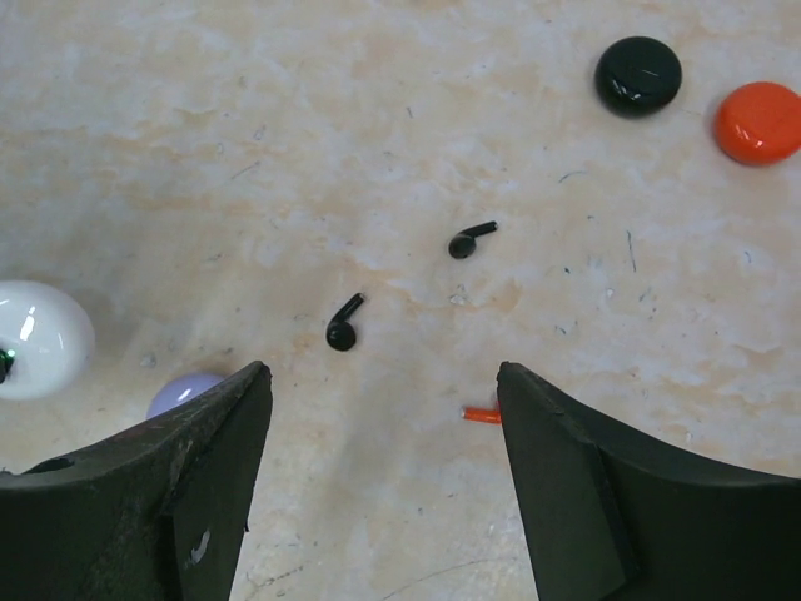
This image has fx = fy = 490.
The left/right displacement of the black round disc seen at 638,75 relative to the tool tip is fourteen centimetres to the right.
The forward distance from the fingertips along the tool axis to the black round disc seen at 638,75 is twenty centimetres.
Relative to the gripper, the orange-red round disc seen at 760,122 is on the right.
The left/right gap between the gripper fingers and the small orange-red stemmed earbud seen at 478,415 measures four centimetres to the right.
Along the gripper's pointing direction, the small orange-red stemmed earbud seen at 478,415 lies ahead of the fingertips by four centimetres.
